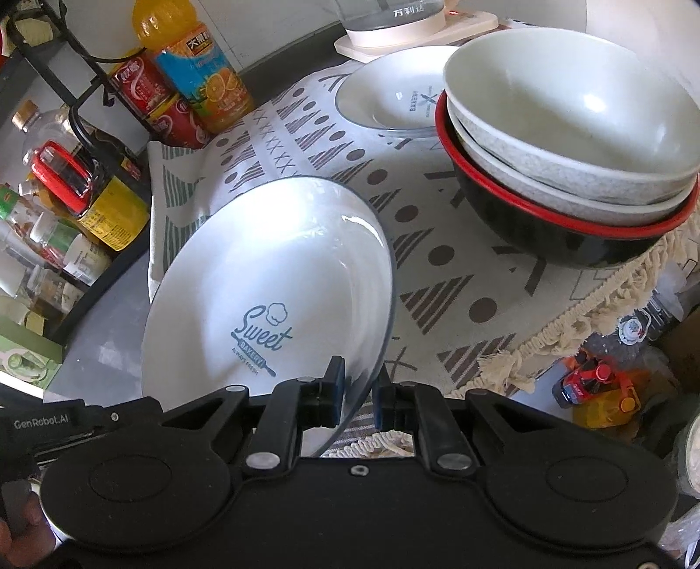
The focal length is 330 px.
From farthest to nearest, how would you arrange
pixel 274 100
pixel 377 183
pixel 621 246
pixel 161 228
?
pixel 274 100 > pixel 161 228 > pixel 377 183 > pixel 621 246

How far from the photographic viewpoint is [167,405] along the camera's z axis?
0.555 feet

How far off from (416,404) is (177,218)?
13.70 inches

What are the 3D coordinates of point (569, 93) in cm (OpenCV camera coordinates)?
(13.9, -12.9, 15.3)

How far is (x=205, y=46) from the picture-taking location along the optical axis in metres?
0.293

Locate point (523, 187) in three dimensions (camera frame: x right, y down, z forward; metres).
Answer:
(0.068, -0.042, 0.118)

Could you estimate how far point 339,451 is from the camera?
0.574 feet

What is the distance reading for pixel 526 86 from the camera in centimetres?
16.1

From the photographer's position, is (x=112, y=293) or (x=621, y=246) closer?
(x=621, y=246)

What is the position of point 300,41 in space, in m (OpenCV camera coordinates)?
(-0.092, -0.390, 0.398)

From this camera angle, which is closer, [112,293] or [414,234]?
[414,234]

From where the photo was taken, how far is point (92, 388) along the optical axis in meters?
0.283

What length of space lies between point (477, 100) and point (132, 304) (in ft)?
1.263

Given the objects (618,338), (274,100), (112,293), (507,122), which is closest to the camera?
(507,122)

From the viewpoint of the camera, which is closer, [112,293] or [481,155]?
[481,155]

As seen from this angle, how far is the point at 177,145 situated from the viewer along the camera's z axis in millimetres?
385

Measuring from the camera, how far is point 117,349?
0.955 ft

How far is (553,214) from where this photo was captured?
0.112 metres

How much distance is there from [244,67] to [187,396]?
481mm

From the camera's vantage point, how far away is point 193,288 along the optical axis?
215 mm

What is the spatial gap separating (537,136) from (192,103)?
0.415m

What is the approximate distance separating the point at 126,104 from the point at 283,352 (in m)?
0.440

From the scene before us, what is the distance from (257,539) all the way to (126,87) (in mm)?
494
